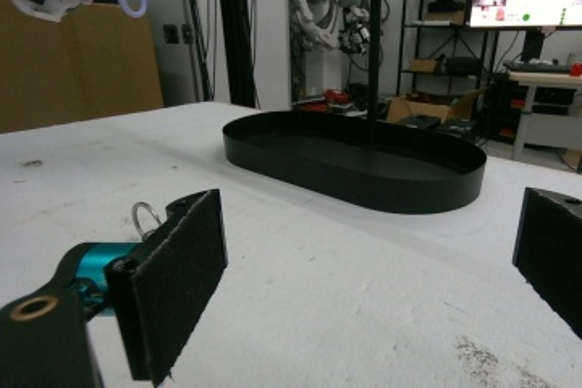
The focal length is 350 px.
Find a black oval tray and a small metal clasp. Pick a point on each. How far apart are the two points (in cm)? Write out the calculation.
Black oval tray: pixel (354, 159), depth ≈ 39.1 cm
Small metal clasp: pixel (144, 217), depth ≈ 27.0 cm
Gap in the image plane ≈ 17.9 cm
Depth gap = 39.1 - 27.0 = 12.1 cm
Straight-line distance = √(gap in the image plane² + depth gap²) = √(17.9² + 12.1²) = 21.6 cm
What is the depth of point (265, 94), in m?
2.307
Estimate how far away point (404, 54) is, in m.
3.219
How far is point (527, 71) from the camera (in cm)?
133.0
